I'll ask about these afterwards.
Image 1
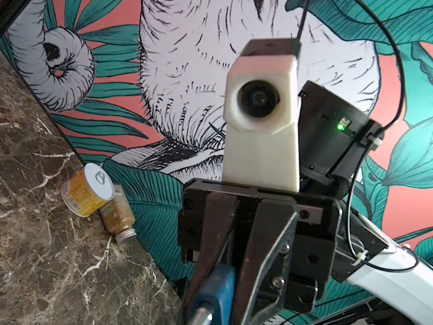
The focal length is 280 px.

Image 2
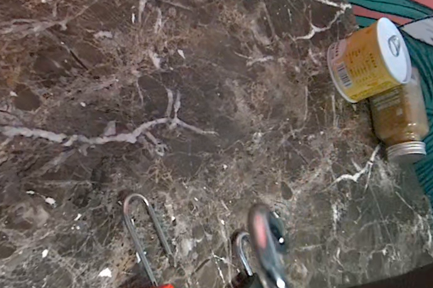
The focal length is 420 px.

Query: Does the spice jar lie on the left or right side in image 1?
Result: left
